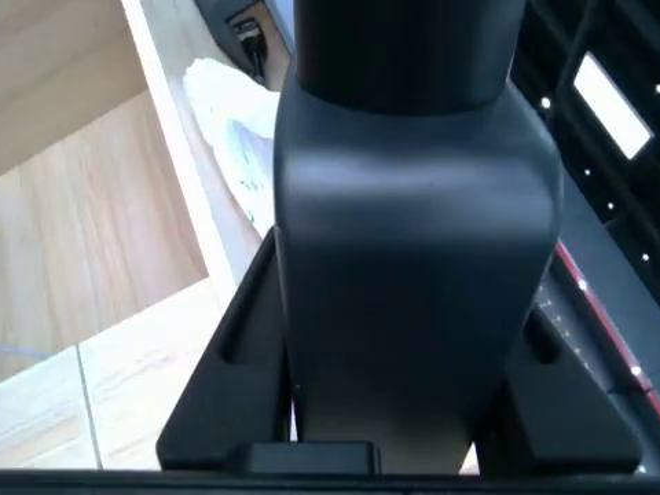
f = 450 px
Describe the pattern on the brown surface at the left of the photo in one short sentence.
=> It has a light wood-grain pattern.
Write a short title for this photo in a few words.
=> Wrist view of a black gripper
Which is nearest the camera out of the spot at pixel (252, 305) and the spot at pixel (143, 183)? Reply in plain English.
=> Between the spot at pixel (252, 305) and the spot at pixel (143, 183), the one more in the foreground is the spot at pixel (252, 305).
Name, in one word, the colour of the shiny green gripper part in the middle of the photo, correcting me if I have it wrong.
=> Black
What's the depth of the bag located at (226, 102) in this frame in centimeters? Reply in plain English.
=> The depth at the bag located at (226, 102) is 50.0 cm.
